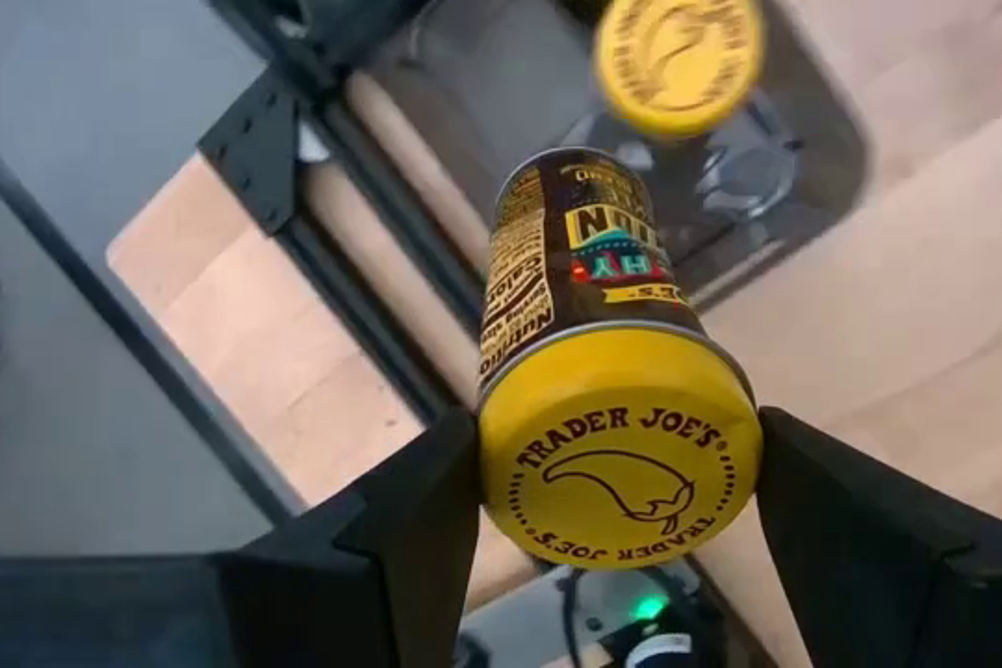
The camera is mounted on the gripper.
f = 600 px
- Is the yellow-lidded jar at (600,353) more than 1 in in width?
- yes
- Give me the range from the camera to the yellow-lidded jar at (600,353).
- 3.3 in
